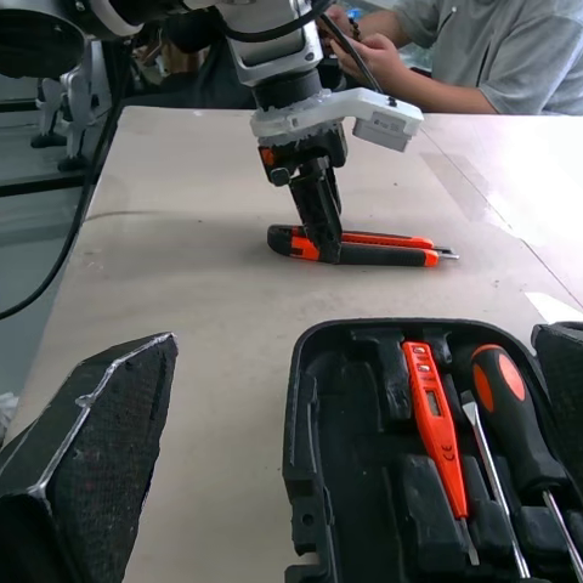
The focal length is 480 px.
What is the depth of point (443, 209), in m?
0.43
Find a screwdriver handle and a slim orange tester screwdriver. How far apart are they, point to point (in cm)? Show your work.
Screwdriver handle: at (504, 397), depth ~ 23.7 cm
Slim orange tester screwdriver: at (431, 407), depth ~ 23.7 cm
Offset in the image plane ~ 3.6 cm
Depth offset = 23.7 - 23.7 = 0.0 cm
Straight-line distance = sqrt(offset in the image plane**2 + depth offset**2) = sqrt(3.6**2 + 0.0**2) = 3.6 cm
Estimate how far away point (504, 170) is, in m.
0.51
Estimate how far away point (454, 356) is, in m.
0.27
